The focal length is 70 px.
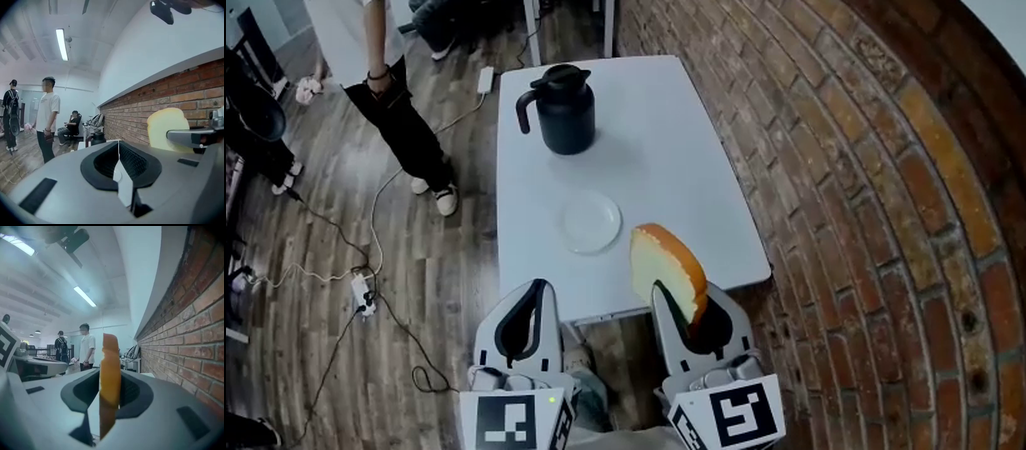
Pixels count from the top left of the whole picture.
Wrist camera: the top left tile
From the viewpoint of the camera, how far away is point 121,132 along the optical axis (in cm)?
103.0

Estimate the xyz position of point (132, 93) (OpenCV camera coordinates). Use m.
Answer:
(0.268, -0.255, 0.849)

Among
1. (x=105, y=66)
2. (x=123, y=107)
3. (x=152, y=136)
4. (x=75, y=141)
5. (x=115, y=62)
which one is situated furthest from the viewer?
(x=75, y=141)

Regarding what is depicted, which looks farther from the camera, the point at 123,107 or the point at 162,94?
the point at 123,107

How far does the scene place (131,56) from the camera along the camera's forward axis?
64.2 cm

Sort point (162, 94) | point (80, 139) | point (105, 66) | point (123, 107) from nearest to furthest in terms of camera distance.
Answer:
point (162, 94) → point (123, 107) → point (105, 66) → point (80, 139)

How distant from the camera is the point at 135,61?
0.572 metres

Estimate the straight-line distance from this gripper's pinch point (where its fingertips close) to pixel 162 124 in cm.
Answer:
11.6

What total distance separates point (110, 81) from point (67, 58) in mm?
1935

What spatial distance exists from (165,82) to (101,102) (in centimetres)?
170.0

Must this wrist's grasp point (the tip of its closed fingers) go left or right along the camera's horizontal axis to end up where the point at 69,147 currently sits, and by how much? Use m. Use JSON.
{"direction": "left", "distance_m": 1.445}

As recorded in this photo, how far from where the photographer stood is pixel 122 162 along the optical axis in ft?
0.301

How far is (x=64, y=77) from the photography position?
8.060 feet

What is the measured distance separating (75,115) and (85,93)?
1.090 metres

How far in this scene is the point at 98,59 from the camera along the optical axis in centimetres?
215.0

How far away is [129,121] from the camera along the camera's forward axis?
0.847 meters

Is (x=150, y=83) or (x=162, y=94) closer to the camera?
(x=162, y=94)

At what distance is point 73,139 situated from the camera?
2477 mm

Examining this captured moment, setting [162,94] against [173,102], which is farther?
[162,94]

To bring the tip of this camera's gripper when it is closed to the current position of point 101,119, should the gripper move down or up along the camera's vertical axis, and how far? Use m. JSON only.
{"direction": "down", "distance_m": 0.177}

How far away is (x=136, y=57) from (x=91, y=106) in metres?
2.672

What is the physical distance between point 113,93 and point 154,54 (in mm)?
800

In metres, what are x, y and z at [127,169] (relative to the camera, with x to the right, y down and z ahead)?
(0.021, 0.089, 0.080)

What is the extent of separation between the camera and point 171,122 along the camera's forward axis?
0.125 metres

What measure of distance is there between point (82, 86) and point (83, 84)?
9.7cm

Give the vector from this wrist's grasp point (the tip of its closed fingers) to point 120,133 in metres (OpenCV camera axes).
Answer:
(0.115, 0.312, 0.931)

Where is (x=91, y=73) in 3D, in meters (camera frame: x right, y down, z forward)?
(-1.058, -1.879, 2.949)
